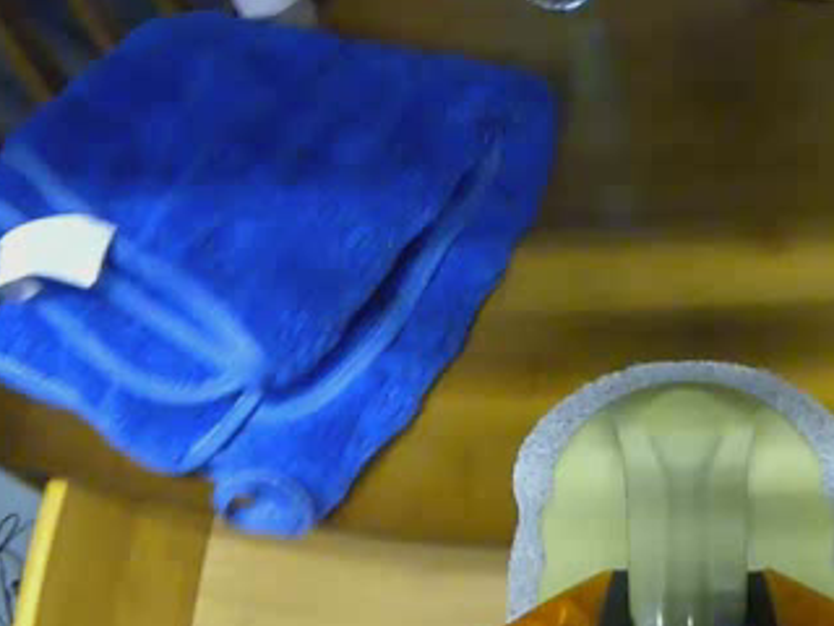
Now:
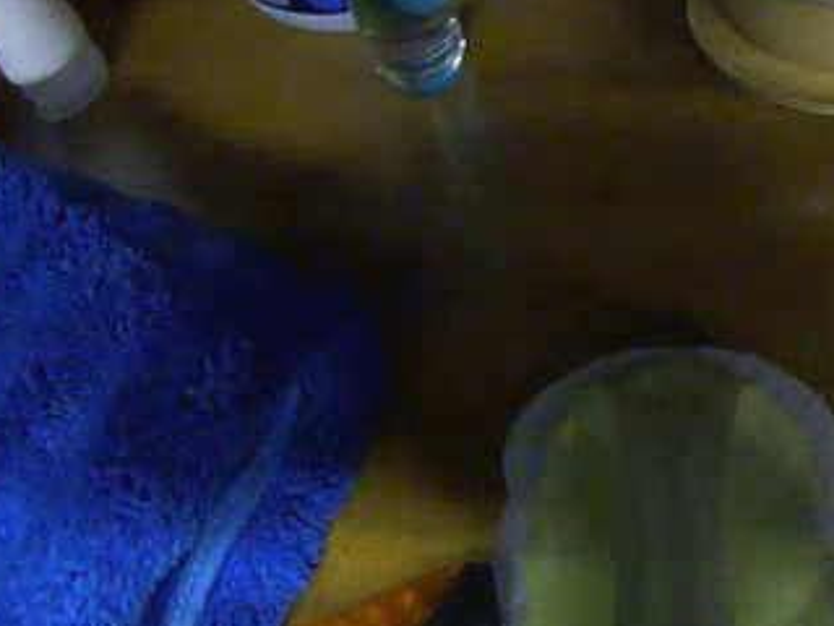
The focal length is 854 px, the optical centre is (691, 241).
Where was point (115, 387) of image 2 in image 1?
[396, 119]
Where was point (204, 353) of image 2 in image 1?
[456, 100]
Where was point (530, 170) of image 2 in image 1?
[647, 50]
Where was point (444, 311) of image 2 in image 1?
[594, 127]
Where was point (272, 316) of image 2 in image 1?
[496, 88]
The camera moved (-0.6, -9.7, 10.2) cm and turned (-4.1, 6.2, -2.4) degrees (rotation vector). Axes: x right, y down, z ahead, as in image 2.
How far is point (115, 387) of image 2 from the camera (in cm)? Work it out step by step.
Match in image 1: (396, 119)
Lens distortion: too large to triangulate
Depth by eye ≈ 13.4 cm
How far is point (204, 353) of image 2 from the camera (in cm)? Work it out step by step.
Match in image 1: (456, 100)
Lens distortion: too large to triangulate
Depth by eye ≈ 14.3 cm
